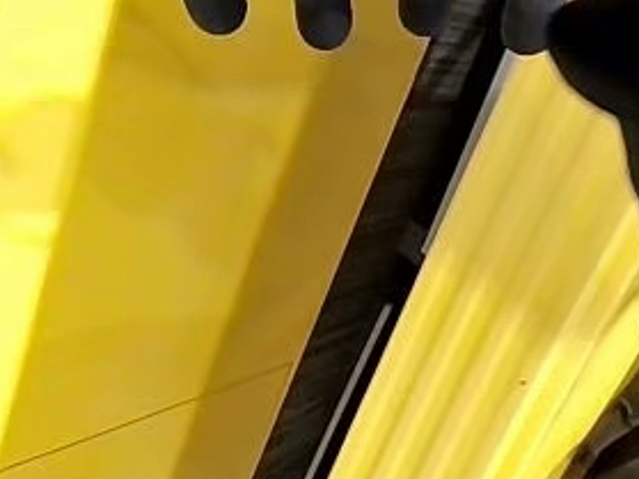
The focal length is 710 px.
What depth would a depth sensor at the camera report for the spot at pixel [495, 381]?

Around 0.183 meters

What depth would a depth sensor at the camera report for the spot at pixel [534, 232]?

Around 0.171 meters

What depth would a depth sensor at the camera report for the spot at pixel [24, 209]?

Around 0.441 meters

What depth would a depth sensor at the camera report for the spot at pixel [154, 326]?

Around 0.594 meters

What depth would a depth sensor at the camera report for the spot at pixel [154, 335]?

Around 0.599 meters

